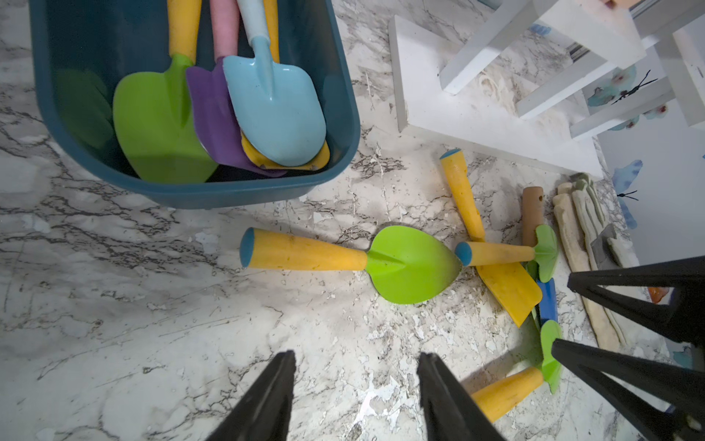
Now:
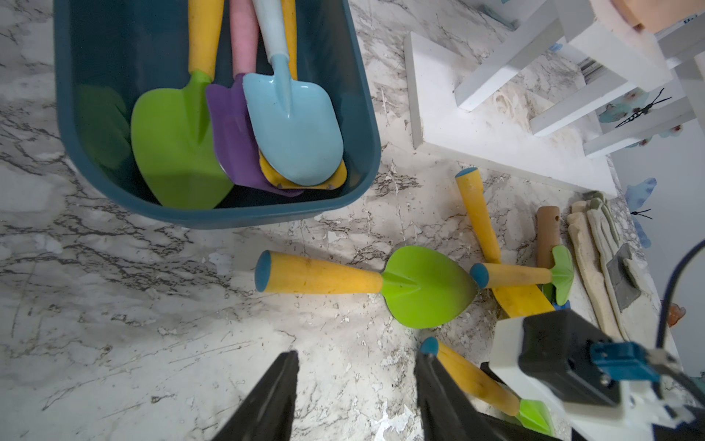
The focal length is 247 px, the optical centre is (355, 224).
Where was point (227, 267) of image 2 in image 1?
[213, 246]
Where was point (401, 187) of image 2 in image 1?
[386, 170]
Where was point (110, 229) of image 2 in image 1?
[96, 209]
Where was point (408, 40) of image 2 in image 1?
[392, 23]
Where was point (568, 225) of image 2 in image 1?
[554, 206]
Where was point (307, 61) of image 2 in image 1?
[290, 45]
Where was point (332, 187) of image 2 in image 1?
[316, 168]
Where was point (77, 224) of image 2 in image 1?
[63, 205]
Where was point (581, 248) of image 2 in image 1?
[566, 228]
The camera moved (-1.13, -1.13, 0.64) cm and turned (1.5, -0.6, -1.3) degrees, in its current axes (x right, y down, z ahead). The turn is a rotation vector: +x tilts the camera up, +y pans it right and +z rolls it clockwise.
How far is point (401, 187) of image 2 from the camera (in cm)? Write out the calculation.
Same point in image 1: (386, 170)
Lens distortion: small
Corrected for the turn = (386, 170) rotated by (-1.5, 0.6, 1.3) degrees = (390, 177)
Disparity in x = 390 − 401 = -11 px
Pixels from centre = 390 − 355 = 35 px
Depth = (focal length × move right − pixels from centre × move ahead) / disparity = (247 × (-1.13) − 35 × 0.64) / (-11) = (-279.11 − 22.4) / (-11) = -301.51 / (-11) = 27.4 cm
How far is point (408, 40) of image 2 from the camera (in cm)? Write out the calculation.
Same point in image 1: (392, 23)
Lens distortion: small, but non-square pixels can throw off triangulation
Estimated depth ≈ 31.4 cm
